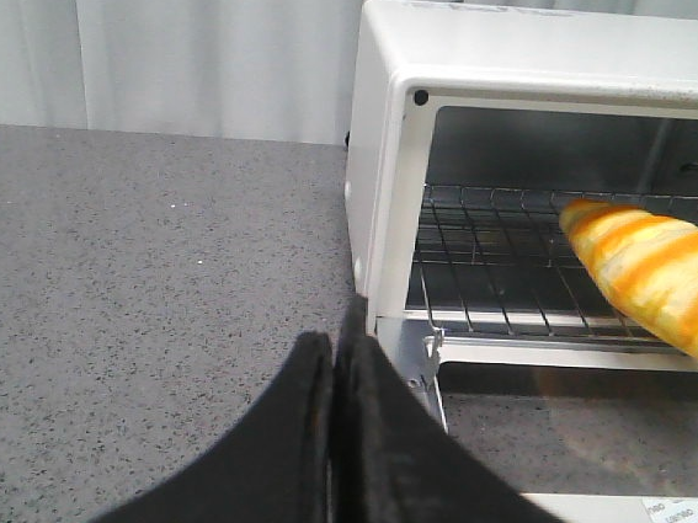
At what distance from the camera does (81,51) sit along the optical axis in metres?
0.669

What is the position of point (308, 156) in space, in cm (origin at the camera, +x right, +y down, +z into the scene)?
(-4.8, -12.4, 71.0)

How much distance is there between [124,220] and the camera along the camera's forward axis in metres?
0.554

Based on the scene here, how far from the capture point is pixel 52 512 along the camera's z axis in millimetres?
309

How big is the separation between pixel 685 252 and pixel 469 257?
6.96 inches

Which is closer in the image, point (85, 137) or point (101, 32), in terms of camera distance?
point (101, 32)

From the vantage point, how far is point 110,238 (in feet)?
1.732

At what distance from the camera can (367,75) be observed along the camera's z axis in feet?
1.357

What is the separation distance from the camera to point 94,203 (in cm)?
57.5

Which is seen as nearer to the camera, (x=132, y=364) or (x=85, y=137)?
(x=132, y=364)

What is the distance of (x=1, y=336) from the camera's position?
0.413 m

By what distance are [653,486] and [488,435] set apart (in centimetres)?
9.2

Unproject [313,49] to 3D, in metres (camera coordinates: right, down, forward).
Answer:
(-0.041, -0.241, 0.682)

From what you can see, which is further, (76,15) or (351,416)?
(76,15)

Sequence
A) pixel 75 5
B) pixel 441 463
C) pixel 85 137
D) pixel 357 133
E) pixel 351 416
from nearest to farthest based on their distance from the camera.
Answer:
pixel 441 463, pixel 351 416, pixel 357 133, pixel 75 5, pixel 85 137

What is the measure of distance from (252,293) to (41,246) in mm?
189

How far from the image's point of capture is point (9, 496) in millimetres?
314

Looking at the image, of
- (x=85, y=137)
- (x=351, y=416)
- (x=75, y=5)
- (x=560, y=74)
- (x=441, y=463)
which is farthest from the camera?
(x=85, y=137)

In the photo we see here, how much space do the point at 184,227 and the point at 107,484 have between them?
275mm

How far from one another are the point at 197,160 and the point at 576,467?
0.496 meters

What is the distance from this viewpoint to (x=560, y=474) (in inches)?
13.84

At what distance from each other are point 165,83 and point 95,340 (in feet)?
1.256

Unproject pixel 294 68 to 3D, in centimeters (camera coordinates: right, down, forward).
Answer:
(-6.3, -22.4, 69.3)
